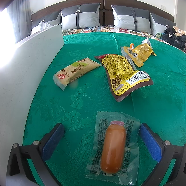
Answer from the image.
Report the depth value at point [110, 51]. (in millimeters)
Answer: 244 mm
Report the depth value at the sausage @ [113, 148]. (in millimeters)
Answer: 72 mm
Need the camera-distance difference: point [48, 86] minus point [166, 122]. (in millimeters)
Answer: 72 mm
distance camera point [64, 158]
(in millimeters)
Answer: 85 mm
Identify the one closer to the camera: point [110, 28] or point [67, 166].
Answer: Point [67, 166]
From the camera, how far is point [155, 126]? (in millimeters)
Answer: 98 mm
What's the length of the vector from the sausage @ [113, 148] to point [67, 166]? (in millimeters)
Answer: 64 mm
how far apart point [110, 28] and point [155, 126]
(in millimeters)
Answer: 1173 mm
